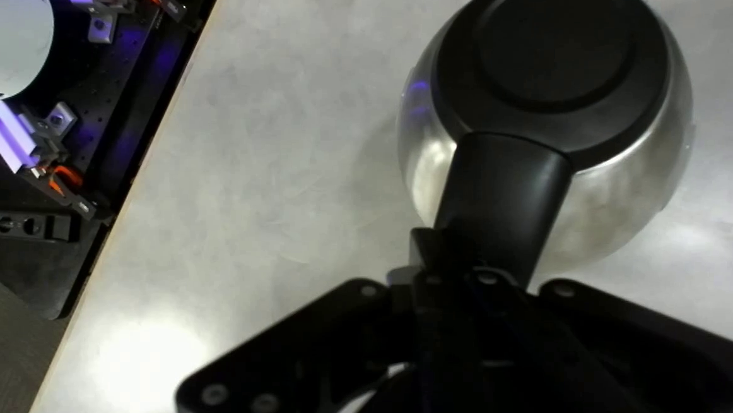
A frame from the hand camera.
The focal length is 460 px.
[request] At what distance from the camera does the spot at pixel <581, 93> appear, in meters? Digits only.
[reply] 0.168
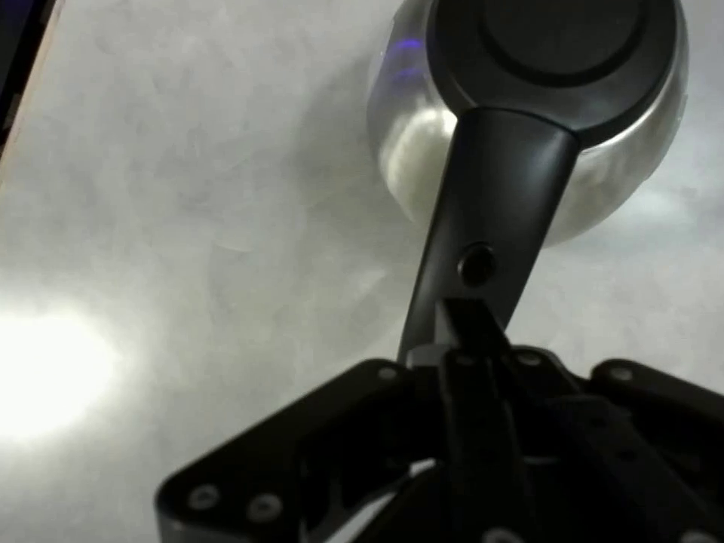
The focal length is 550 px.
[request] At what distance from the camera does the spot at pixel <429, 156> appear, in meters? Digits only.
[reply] 0.230
